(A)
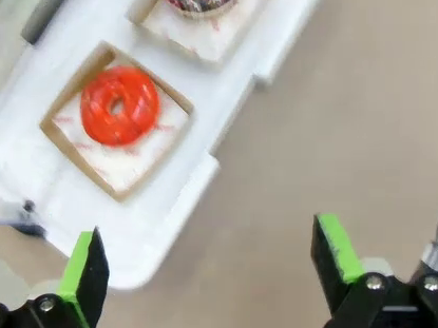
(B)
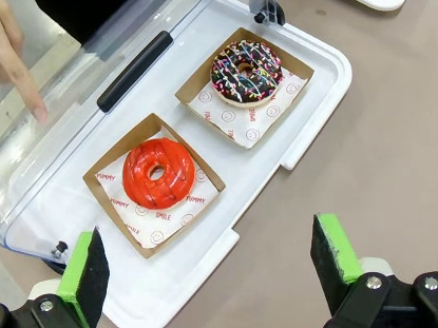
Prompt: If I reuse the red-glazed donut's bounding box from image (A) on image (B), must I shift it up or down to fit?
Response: down

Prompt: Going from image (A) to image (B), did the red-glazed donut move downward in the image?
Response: yes

